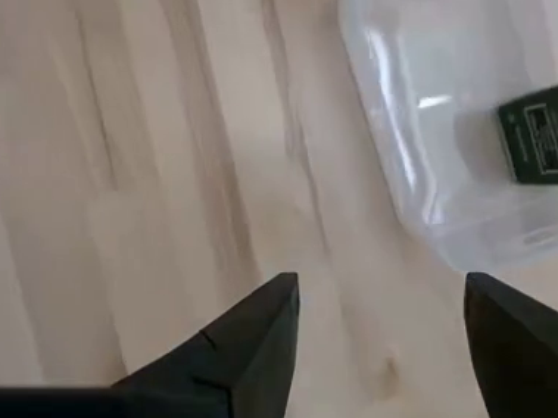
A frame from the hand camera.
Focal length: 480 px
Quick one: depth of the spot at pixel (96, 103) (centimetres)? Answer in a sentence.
Relative to the camera, the spot at pixel (96, 103) sits at a depth of 30.5 cm.
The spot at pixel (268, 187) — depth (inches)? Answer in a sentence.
In camera coordinates, the spot at pixel (268, 187) has a depth of 12.3 in.
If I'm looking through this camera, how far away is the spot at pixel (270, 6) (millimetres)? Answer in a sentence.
The range from the camera to the spot at pixel (270, 6) is 307 mm.
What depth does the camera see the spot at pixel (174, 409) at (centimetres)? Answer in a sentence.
The depth of the spot at pixel (174, 409) is 4.5 cm.
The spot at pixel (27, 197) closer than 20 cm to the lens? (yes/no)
No
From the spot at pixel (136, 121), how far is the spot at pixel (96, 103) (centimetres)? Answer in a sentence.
The direct distance between the spot at pixel (136, 121) and the spot at pixel (96, 103) works out to 2.5 cm.
